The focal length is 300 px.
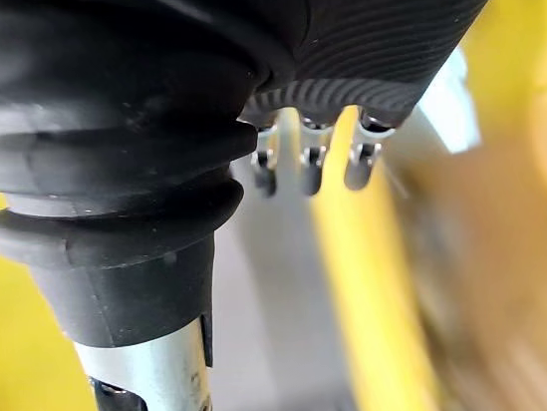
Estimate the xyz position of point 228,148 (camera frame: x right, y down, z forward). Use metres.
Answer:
(-0.010, -0.012, 0.066)

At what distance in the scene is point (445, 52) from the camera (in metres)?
0.10

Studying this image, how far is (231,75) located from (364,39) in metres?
0.04

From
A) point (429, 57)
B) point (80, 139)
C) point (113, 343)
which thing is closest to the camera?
point (80, 139)

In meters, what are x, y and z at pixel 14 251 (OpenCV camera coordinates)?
(-0.053, 0.009, 0.059)

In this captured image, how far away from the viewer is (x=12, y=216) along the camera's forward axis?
0.203ft

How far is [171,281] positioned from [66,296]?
0.02 metres

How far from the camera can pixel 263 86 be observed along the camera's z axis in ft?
0.28

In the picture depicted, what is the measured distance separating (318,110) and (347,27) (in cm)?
5.4

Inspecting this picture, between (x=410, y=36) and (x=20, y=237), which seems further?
(x=410, y=36)

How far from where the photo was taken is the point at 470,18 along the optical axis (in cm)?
8.8

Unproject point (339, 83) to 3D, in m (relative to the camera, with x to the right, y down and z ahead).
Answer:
(0.022, -0.041, 0.104)

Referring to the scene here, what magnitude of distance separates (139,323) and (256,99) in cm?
7.6

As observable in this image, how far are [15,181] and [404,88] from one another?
0.389 feet

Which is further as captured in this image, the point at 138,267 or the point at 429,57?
the point at 429,57

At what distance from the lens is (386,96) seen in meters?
0.12

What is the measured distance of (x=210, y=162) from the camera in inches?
2.46

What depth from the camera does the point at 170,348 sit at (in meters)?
0.08

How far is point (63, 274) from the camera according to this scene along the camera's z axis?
0.194 ft

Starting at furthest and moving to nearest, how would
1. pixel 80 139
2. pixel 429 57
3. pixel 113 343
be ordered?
pixel 429 57 → pixel 113 343 → pixel 80 139

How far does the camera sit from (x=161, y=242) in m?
0.06

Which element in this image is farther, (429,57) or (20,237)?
(429,57)

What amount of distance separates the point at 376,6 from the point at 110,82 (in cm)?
6.0
